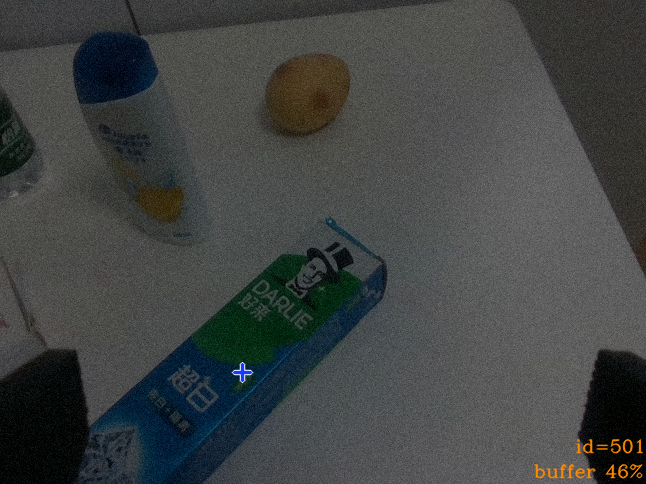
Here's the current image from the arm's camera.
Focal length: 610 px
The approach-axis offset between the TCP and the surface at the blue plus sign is 8.2 inches.
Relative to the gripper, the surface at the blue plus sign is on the left.
